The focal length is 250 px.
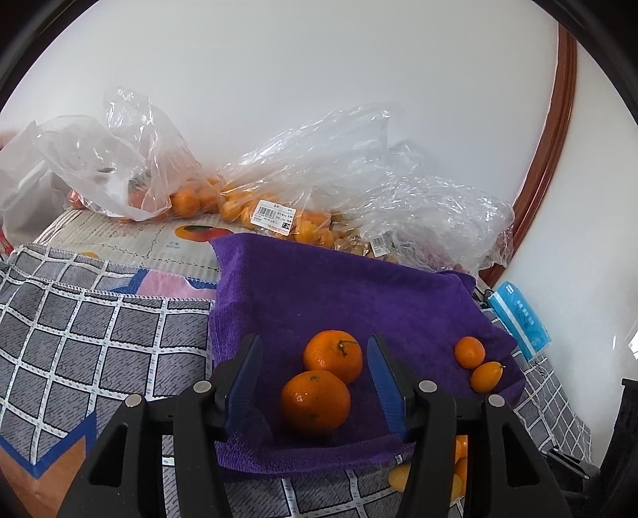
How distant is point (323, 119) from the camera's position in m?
0.276

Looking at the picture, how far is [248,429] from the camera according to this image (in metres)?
0.095

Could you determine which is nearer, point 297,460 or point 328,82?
point 297,460

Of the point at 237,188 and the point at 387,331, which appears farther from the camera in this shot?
the point at 237,188

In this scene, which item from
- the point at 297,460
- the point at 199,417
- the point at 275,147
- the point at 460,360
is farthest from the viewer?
the point at 275,147

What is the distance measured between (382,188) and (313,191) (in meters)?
0.113

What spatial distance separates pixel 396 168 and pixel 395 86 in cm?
15.9

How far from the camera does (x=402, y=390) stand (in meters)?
0.072

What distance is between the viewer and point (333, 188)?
13.50 inches

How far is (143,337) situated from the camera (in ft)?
0.475

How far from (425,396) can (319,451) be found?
0.220 ft

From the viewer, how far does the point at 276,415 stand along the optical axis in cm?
13.7

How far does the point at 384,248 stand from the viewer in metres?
0.346

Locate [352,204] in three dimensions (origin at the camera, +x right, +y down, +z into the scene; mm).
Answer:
(58, -113, 363)

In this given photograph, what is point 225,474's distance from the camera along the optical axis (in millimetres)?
92

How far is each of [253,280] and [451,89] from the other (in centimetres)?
50.6

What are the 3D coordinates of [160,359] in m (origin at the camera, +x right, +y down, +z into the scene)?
(-0.106, 0.056, 0.138)

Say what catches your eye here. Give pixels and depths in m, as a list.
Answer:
- purple towel (339,295): 0.268 m
